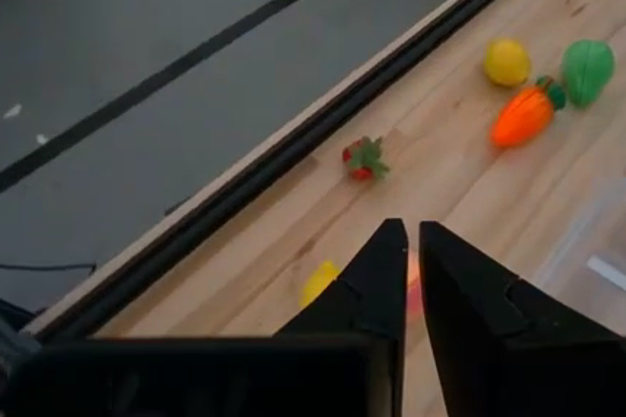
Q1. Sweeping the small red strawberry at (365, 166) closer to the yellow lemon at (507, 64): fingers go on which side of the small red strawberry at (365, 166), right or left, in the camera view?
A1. Left.

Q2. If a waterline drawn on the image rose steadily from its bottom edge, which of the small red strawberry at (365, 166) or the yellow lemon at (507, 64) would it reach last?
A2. The yellow lemon.

